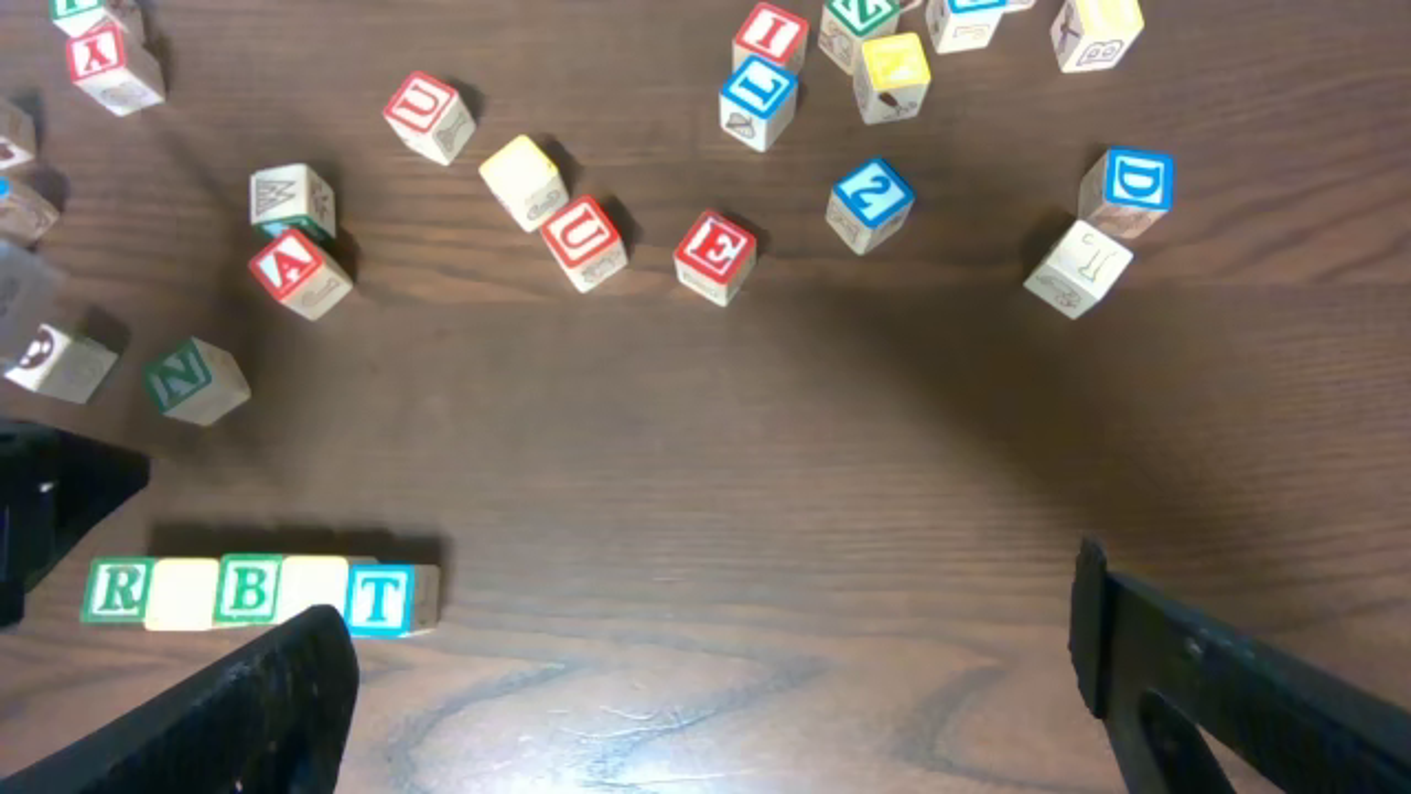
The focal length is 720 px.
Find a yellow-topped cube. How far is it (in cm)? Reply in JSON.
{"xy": [889, 80], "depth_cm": 36.2}
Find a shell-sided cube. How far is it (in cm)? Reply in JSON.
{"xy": [521, 177], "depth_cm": 35.7}
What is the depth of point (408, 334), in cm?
37.3
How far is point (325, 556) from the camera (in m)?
0.347
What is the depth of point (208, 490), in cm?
35.7
